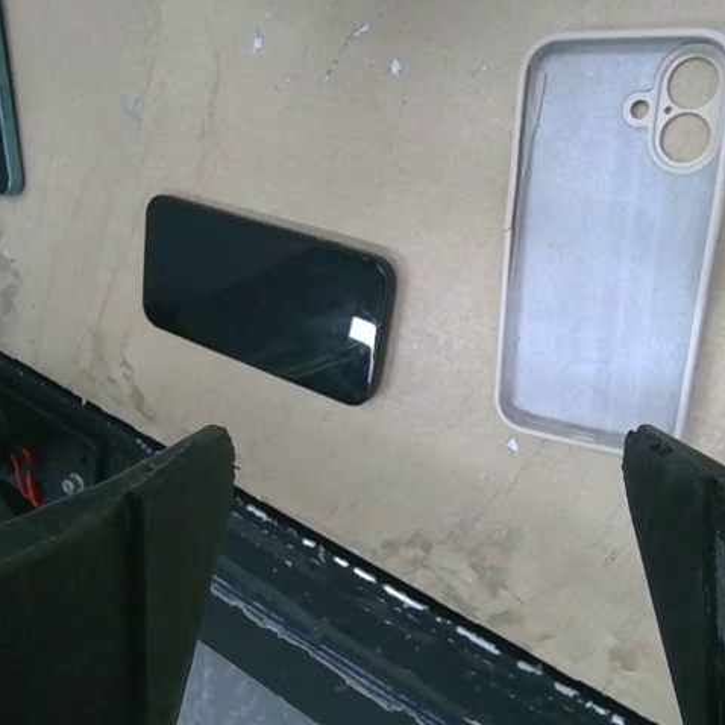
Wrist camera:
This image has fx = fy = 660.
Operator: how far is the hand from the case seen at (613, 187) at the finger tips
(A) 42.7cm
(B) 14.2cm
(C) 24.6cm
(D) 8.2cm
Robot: (B) 14.2cm
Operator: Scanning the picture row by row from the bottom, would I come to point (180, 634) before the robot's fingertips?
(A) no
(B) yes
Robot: (B) yes
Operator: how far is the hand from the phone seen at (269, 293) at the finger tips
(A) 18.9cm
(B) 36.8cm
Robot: (A) 18.9cm
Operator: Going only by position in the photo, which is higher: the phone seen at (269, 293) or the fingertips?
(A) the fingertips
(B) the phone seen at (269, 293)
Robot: (B) the phone seen at (269, 293)
